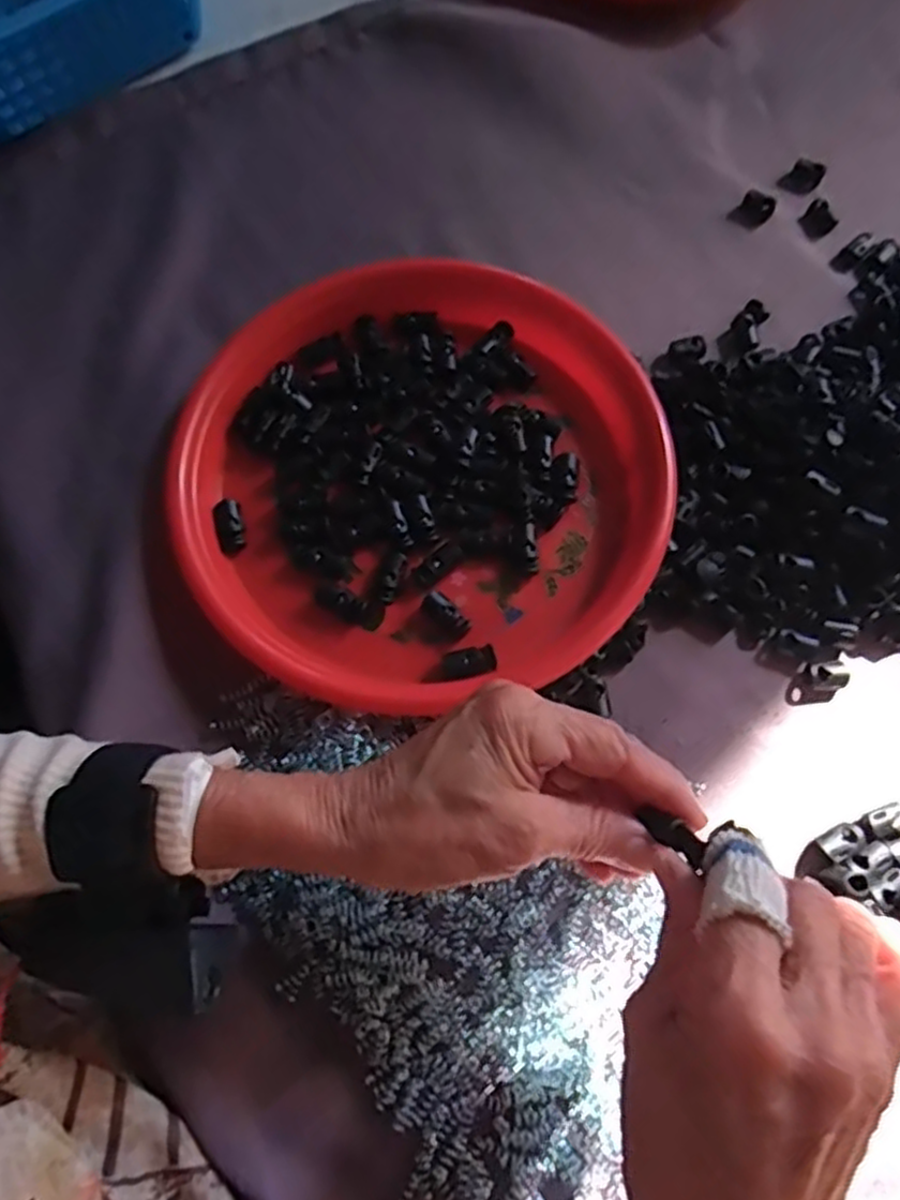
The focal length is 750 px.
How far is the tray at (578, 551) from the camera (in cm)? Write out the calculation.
Edges: (163, 489), (676, 486)
Physical size: about 27.2 cm
Size in the image = sqrt((676 - 163)^2 + (489 - 486)^2) = 513 px
Depth = focal length * physical size / size in the image = 750 * 27.2 / 513 = 39.8 cm
